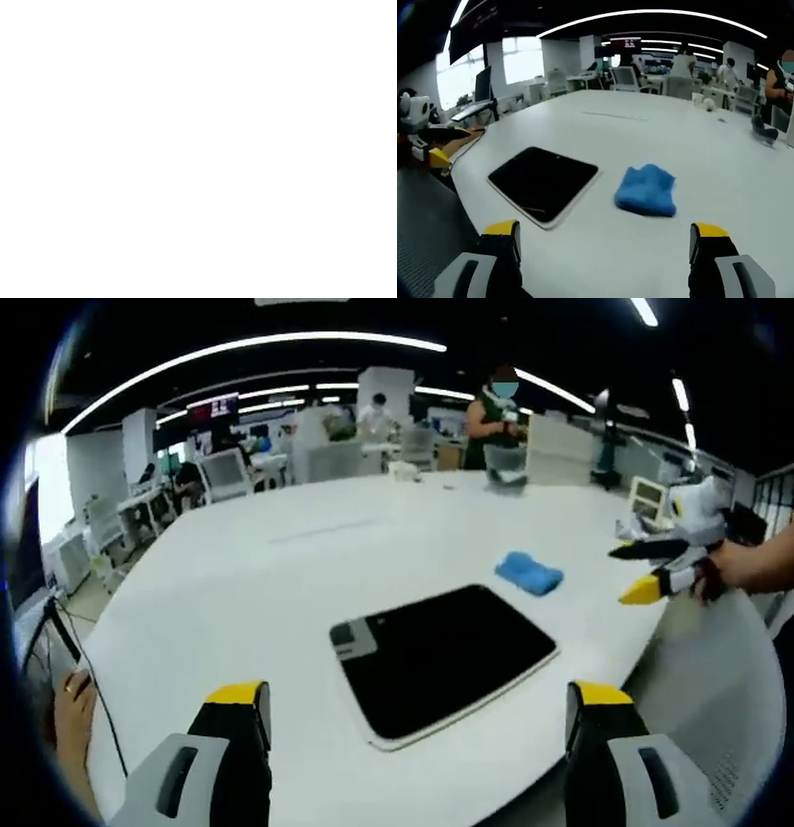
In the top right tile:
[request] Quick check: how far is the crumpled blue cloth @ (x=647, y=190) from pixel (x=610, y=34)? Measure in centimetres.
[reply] 702.1 cm.
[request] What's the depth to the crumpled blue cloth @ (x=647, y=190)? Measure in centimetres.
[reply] 21.7 cm.
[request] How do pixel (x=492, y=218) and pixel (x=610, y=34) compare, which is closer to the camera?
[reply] Pixel (x=492, y=218).
